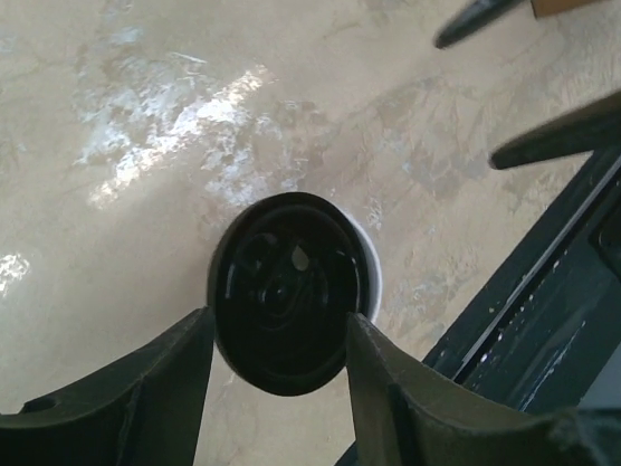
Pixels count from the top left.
Input: The surface at column 232, row 357 closer than 400mm to the lens? (yes/no)
Output: yes
Input: The surface at column 397, row 277 closer than 700mm to the lens? (yes/no)
Output: yes
Input: The surface at column 440, row 202 closer than 200mm to the lens? (yes/no)
Output: no
Input: The surface at column 397, row 231 closer than 600mm to the lens? (yes/no)
Output: yes
Input: The surface at column 424, row 417 closer than 40mm to the lens? (yes/no)
Output: no
